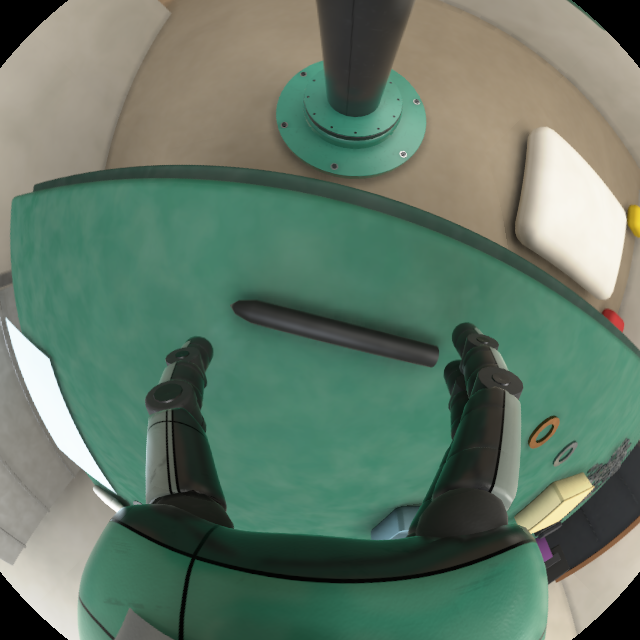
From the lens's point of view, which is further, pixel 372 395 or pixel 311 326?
pixel 372 395

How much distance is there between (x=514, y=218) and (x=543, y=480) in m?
0.962

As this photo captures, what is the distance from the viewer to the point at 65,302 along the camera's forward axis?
178mm

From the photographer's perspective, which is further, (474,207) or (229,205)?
(474,207)

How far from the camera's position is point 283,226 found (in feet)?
0.471

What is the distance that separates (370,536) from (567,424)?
0.350 m

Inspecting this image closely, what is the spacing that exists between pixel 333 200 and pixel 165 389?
0.446ft

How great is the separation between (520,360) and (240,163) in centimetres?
98.4

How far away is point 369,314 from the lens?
160mm

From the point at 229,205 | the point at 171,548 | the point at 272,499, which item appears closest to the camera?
the point at 171,548

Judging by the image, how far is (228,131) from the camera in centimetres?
71.0

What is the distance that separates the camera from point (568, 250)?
590 mm

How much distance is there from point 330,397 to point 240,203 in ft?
0.506

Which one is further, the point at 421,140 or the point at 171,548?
the point at 421,140

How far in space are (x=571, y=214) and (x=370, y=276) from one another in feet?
3.638

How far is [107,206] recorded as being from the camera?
14.0cm

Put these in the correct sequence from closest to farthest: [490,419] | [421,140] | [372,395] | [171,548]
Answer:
[171,548], [490,419], [372,395], [421,140]

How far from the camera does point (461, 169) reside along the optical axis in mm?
703

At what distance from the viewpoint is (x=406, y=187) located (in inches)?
29.75

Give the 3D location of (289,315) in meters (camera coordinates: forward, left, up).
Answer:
(0.149, 0.019, 0.003)

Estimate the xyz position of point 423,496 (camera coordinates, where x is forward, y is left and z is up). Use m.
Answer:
(0.237, -0.132, -0.225)

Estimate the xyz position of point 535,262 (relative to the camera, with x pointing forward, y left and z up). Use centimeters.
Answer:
(78.7, -97.5, 26.0)

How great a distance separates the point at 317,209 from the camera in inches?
5.46
